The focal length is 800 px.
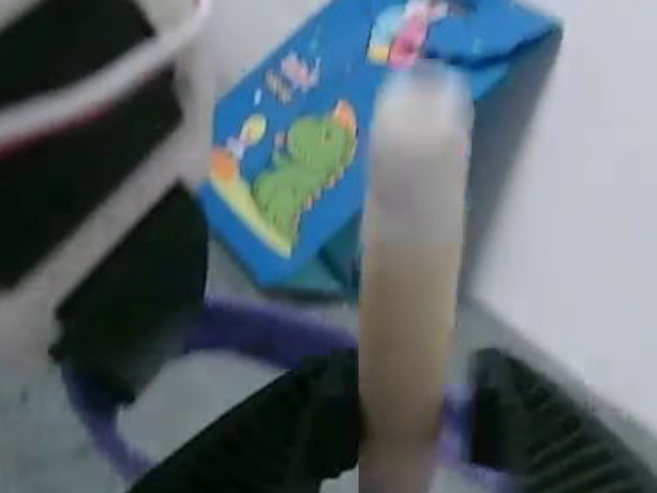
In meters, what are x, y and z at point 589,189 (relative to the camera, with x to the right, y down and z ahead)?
(0.157, -0.034, 0.472)

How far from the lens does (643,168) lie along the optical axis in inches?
17.37

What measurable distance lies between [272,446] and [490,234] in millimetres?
449

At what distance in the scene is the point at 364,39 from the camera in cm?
52.1

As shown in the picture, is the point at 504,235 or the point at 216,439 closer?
the point at 216,439

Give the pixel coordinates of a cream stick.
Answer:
(412,250)

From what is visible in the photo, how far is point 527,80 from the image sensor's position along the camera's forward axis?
1.609 ft

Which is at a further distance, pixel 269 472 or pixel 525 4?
pixel 525 4

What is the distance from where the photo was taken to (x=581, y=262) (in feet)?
1.59

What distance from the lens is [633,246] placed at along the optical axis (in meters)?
0.46

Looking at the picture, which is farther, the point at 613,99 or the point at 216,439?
the point at 613,99

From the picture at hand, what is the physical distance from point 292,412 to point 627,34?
0.39 meters

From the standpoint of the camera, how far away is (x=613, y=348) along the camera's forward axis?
47.4cm

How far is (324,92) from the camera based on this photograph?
0.53 metres

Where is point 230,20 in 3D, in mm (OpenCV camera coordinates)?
(-88, -205, 728)

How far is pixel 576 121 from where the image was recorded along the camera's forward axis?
0.47 metres

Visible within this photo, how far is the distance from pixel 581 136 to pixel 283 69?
0.21 meters

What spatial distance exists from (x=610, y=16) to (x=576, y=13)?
2.2 centimetres
